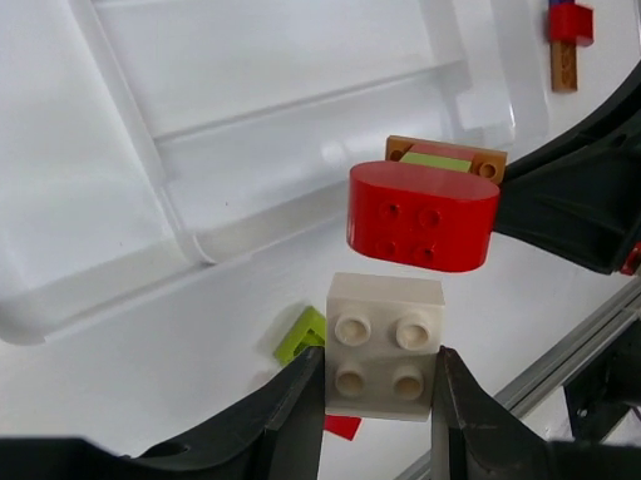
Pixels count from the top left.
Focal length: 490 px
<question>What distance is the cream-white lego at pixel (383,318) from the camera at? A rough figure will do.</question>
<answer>approximately 133 millimetres</answer>
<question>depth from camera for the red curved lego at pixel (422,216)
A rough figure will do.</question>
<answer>approximately 192 millimetres</answer>
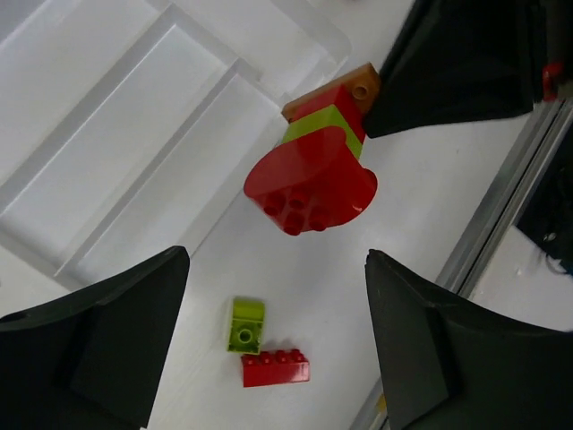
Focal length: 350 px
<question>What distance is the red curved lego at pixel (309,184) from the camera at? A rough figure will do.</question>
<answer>approximately 153 millimetres</answer>
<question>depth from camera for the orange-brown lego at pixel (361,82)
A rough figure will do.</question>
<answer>approximately 189 millimetres</answer>
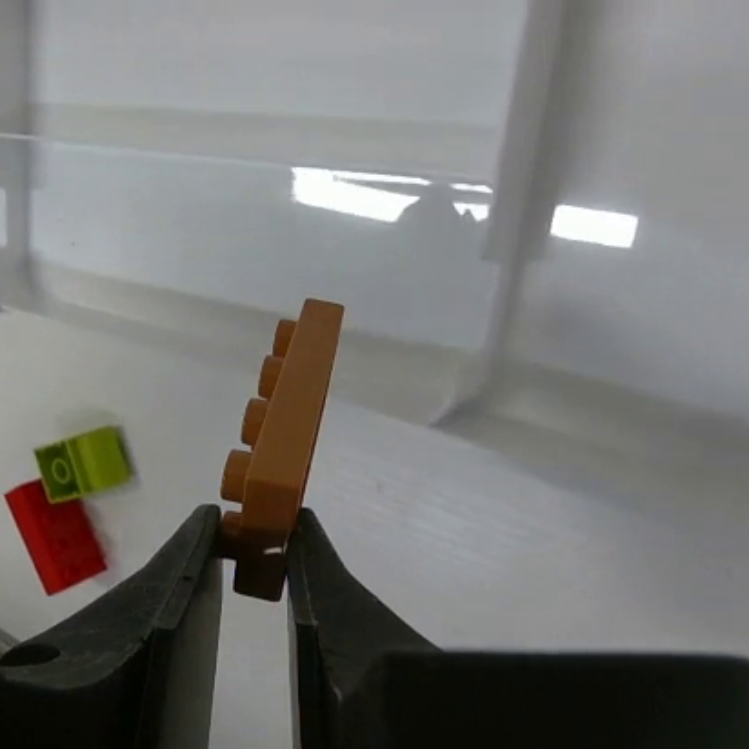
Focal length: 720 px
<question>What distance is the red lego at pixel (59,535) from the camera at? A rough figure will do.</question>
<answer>approximately 394 millimetres</answer>
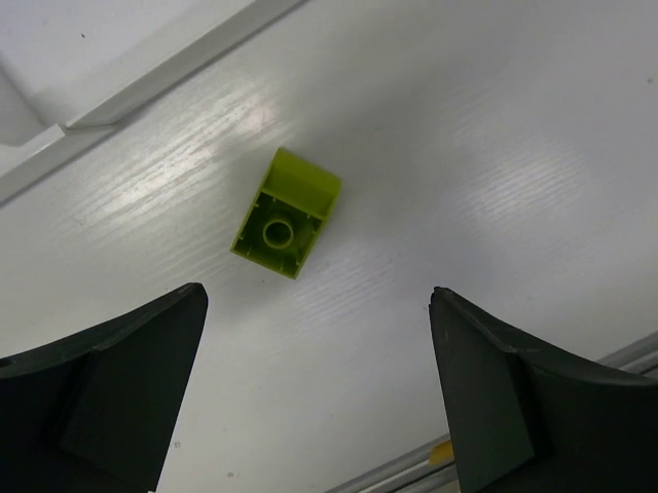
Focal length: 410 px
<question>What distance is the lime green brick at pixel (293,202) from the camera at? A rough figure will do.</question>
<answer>approximately 173 millimetres</answer>
